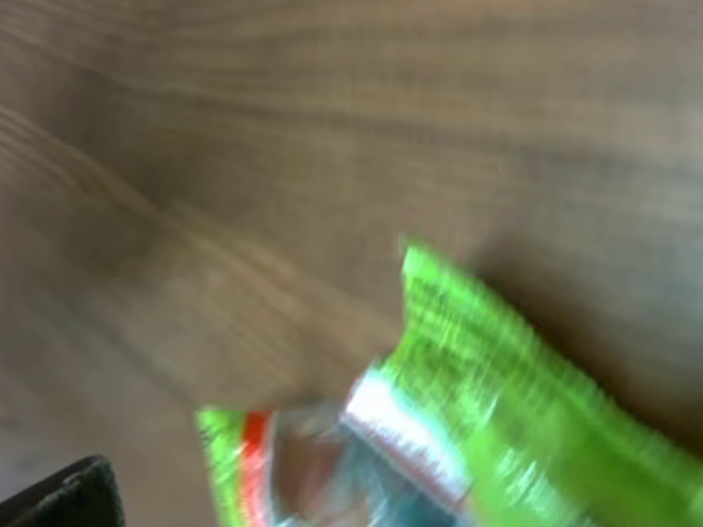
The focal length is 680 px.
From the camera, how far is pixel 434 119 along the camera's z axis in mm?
223

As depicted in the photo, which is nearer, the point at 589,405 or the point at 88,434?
the point at 589,405

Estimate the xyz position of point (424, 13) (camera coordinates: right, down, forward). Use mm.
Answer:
(25, -85, 225)

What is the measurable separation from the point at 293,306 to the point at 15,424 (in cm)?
22.9

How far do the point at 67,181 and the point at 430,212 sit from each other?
0.23 meters

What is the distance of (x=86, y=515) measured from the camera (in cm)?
9.2

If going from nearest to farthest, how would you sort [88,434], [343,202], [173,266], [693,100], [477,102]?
[693,100] < [477,102] < [343,202] < [173,266] < [88,434]

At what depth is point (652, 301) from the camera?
6.94 inches

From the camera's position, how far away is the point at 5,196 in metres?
0.41

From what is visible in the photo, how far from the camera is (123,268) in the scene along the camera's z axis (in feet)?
1.10

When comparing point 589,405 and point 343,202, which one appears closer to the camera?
point 589,405

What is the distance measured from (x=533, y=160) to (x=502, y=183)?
0.01 metres

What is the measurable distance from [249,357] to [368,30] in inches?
5.34

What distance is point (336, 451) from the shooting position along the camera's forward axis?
210 millimetres

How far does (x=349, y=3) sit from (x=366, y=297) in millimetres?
108

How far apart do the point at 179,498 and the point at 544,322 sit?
19.2 centimetres

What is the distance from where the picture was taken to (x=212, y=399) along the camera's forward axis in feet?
0.96

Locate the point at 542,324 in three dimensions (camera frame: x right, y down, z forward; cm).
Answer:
(5.8, 1.8, 19.7)

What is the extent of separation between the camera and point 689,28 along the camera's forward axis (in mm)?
170

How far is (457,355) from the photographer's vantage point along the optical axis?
178 millimetres

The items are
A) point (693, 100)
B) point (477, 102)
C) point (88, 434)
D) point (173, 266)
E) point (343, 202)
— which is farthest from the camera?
point (88, 434)

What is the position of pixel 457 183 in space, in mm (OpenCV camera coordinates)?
(35, -26, 217)
